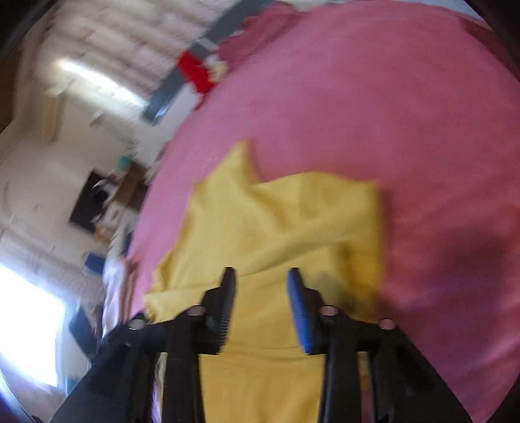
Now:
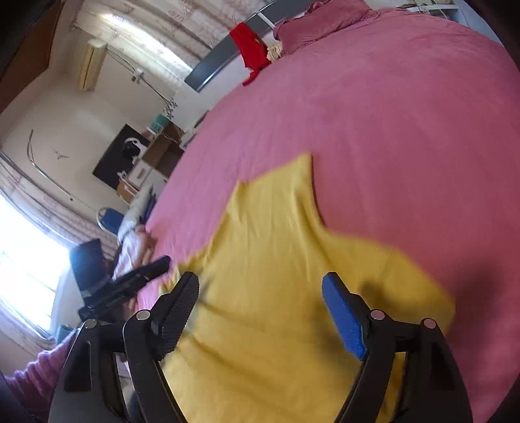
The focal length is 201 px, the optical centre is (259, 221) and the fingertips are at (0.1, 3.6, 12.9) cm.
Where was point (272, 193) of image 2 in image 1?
[221, 180]
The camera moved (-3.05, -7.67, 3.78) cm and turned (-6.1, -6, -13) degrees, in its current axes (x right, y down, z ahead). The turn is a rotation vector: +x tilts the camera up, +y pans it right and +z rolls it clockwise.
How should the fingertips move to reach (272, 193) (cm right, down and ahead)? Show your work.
In image 1: (221, 180)
Lens distortion: small
Without the rotation = (221, 180) rotated by (6.1, 6, 13) degrees = (254, 153)
Parallax in y = 153 - 193 = -40 px
Pixels from centre = 153 - 221 = -68 px
Depth = (focal length × move down - pixels from centre × move ahead) / parallax = (201 × (-7.67) - (-68) × 3.78) / (-40) = (-1541.67 - (-257.04)) / (-40) = -1284.63 / (-40) = 32.1 cm
Right of the camera = (x - centre x) × depth / focal length = (272 - 259) × 32.1 / 201 = 2.1 cm
Down from the camera = (y - centre y) × depth / focal length = (193 - 221) × 32.1 / 201 = -4.5 cm
Offset = (right, down, depth) - fingertips = (2.1, -4.5, 32.1) - (0.1, 3.6, 12.9) = (2.0, -8.1, 19.2) cm
Between the fingers? no
